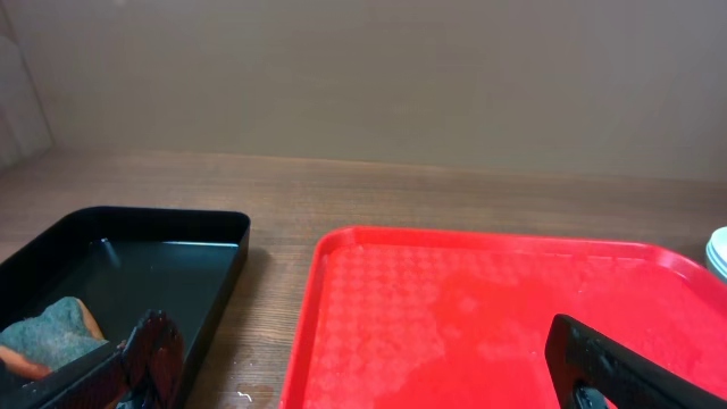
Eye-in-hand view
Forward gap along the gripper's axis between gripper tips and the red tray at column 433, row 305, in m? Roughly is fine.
Approximately 0.19 m
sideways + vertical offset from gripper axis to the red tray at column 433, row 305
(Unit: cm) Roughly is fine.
6 cm to the right / 16 cm down
